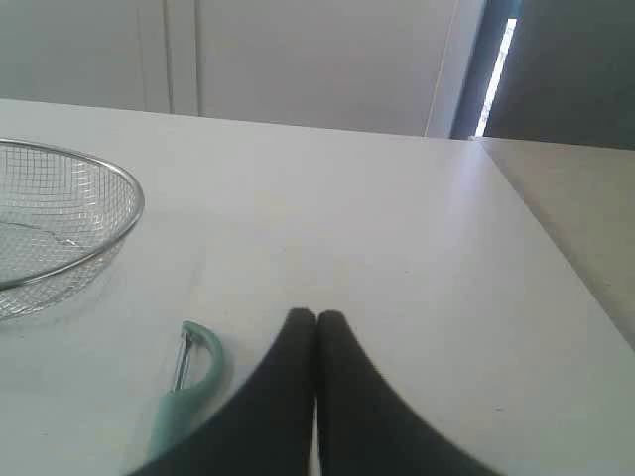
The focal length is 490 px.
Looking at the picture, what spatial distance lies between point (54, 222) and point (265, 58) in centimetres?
58.3

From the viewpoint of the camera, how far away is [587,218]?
0.541 metres

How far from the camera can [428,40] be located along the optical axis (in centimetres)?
88.3

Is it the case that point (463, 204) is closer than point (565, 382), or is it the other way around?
point (565, 382)

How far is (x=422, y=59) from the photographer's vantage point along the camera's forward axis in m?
0.899

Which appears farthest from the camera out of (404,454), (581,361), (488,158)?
(488,158)

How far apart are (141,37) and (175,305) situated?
69.7 centimetres

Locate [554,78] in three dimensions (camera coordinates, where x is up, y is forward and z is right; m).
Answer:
(0.233, 0.842, 0.406)

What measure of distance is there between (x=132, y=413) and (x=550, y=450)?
0.245 meters

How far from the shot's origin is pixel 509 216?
0.528 meters

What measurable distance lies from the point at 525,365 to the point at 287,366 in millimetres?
306

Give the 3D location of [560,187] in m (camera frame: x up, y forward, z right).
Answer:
(0.033, 0.603, 0.298)

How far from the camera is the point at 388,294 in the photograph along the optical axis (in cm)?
40.0

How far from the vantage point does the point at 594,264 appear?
0.465 meters

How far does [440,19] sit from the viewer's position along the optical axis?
2.838 ft

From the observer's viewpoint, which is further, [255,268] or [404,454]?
[255,268]

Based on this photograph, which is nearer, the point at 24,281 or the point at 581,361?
the point at 24,281

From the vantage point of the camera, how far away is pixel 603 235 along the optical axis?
512 mm

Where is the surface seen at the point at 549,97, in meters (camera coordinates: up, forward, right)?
(0.204, 0.857, 0.405)

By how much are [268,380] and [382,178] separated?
516mm

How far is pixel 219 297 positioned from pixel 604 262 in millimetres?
361

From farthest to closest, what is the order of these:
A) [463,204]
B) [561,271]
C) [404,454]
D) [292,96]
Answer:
[292,96]
[463,204]
[561,271]
[404,454]

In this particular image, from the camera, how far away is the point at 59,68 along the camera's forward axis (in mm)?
942
